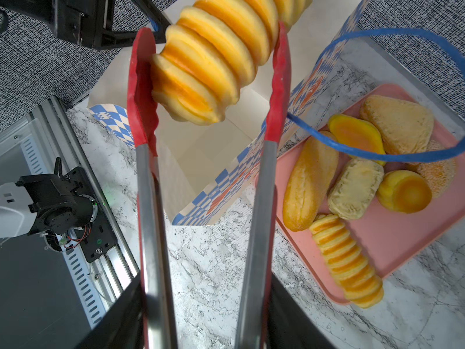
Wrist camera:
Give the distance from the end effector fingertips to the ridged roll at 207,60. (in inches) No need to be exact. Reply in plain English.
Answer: The distance separating the ridged roll at 207,60 from the fingertips is 4 inches.
